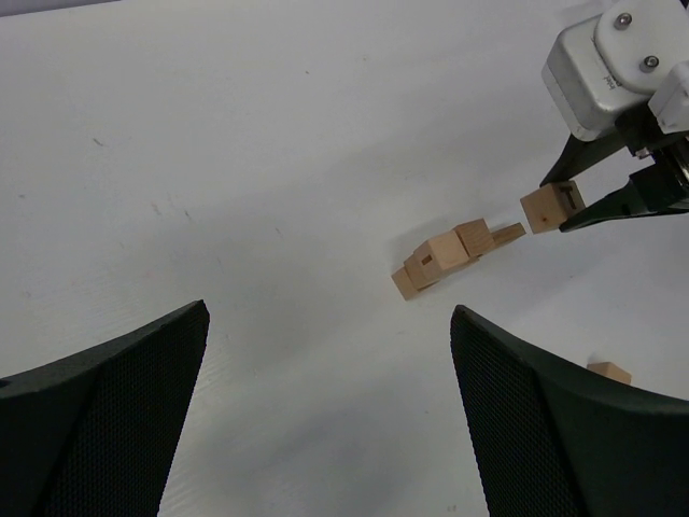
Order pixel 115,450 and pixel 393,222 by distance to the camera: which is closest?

pixel 115,450

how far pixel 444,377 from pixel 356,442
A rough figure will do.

11 centimeters

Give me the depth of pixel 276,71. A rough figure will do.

48 centimeters

